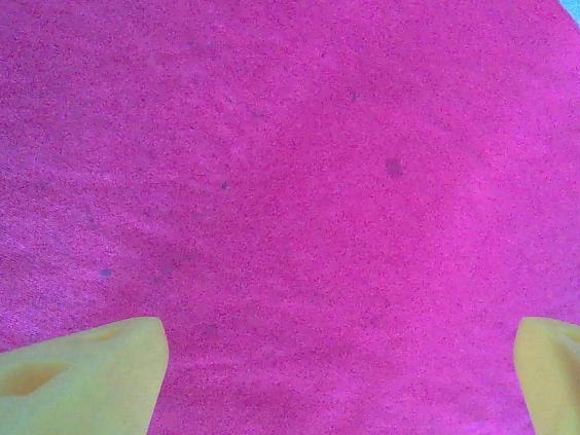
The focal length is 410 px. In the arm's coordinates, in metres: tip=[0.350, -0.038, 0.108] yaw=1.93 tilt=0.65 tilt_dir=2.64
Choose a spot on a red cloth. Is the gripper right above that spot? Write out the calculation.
Red cloth: at (341, 157)
Spot straight below the gripper: (230, 262)
Offset right in the picture ~ 0.055 m
Offset up in the picture ~ 0.046 m
Picture right, in the arm's axes = (cos(yaw), sin(yaw)) = (cos(1.93), sin(1.93)) = (-0.352, 0.936)
Picture up, in the arm's axes = (-sin(yaw), cos(yaw)) = (-0.936, -0.352)
Move = offset right * picture right + offset up * picture up = 0.055 * (-0.352, 0.936) + 0.046 * (-0.936, -0.352) = (-0.062, 0.035) m
Target = tip + move = (0.350, -0.038) + (-0.062, 0.035) = (0.288, -0.003) m
Length of the move = sqrt((-0.062)**2 + 0.035**2) = 0.071 m
Lined up (within 0.02 m)? 0.071 >= 0.02, so no
